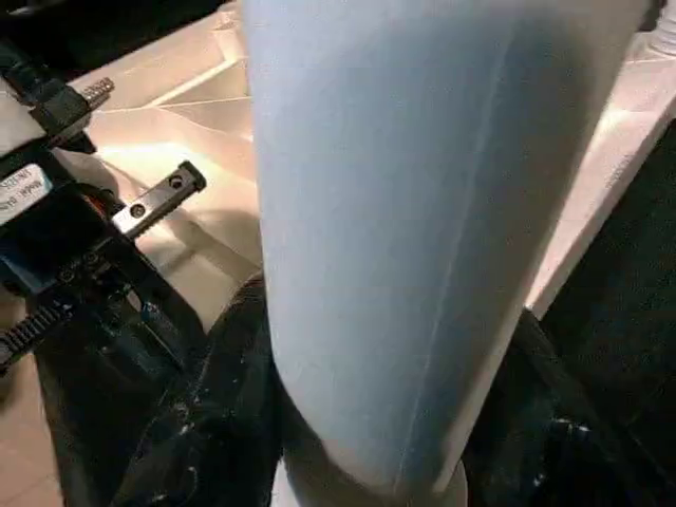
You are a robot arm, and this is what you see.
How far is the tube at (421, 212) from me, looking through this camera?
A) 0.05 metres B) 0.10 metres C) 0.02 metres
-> A
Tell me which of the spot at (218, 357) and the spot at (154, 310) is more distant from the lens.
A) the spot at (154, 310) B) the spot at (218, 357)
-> A
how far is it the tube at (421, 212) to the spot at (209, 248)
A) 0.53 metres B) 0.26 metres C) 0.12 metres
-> B
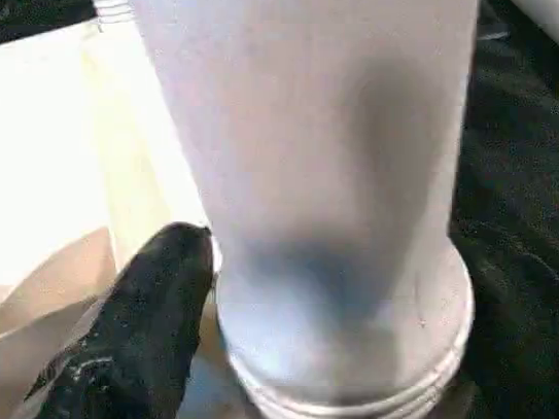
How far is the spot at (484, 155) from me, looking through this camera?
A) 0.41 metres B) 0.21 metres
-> B
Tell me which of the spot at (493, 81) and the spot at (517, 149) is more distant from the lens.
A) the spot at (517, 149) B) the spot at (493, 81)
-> B
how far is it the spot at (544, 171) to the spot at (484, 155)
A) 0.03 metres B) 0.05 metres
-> A
